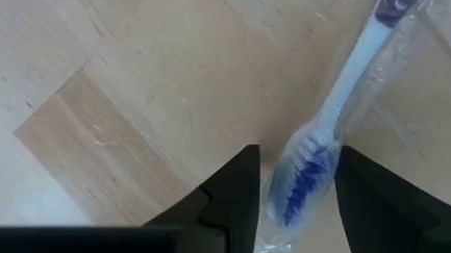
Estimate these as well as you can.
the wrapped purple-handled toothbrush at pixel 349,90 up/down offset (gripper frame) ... 2.3 centimeters up.
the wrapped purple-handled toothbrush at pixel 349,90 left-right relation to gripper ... Right.
